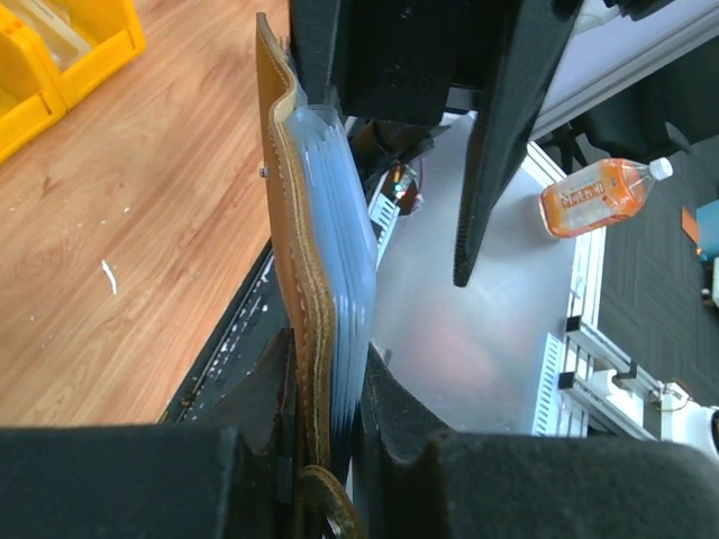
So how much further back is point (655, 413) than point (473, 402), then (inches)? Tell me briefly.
9.3 inches, approximately.
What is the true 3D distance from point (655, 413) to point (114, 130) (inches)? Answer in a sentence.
It comes to 38.5 inches.
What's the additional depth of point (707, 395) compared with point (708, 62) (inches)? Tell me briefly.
by 33.0 inches
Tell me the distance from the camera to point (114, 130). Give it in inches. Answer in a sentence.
It's about 18.9 inches away.
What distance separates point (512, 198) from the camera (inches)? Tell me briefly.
Approximately 34.1 inches.
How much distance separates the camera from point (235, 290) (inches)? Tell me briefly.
About 20.1 inches.
